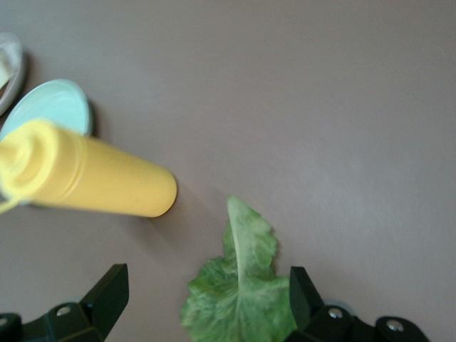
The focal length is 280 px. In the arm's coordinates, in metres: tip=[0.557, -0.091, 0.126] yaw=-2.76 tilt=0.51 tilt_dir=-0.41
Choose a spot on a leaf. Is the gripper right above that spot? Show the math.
Leaf: at (238, 301)
Where the gripper would land: (261, 258)
Error right in the picture ≈ -0.026 m
Error up in the picture ≈ -0.040 m
Picture right, in the arm's axes = (cos(yaw), sin(yaw)) = (cos(-2.76), sin(-2.76)) = (-0.928, -0.372)
Picture up, in the arm's axes = (-sin(yaw), cos(yaw)) = (0.372, -0.928)
Move = error right * picture right + error up * picture up = -0.026 * (-0.928, -0.372) + (-0.040) * (0.372, -0.928) = (0.009, 0.047) m
Goal = tip + move = (0.557, -0.091) + (0.009, 0.047) = (0.566, -0.044) m
Length of the move = sqrt(0.009^2 + 0.047^2) = 0.048 m
Lined up (within 0.02 m)? 0.048 >= 0.02, so no
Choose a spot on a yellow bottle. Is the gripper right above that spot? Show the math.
Yellow bottle: at (53, 167)
Where the gripper would land: (261, 258)
Error right in the picture ≈ -0.108 m
Error up in the picture ≈ 0.069 m
Picture right, in the arm's axes = (cos(yaw), sin(yaw)) = (cos(-2.76), sin(-2.76)) = (-0.928, -0.372)
Picture up, in the arm's axes = (-sin(yaw), cos(yaw)) = (0.372, -0.928)
Move = error right * picture right + error up * picture up = -0.108 * (-0.928, -0.372) + 0.069 * (0.372, -0.928) = (0.126, -0.024) m
Goal = tip + move = (0.557, -0.091) + (0.126, -0.024) = (0.683, -0.115) m
Length of the move = sqrt(0.126^2 + (-0.024)^2) = 0.128 m
Lined up (within 0.02 m)? 0.128 >= 0.02, so no
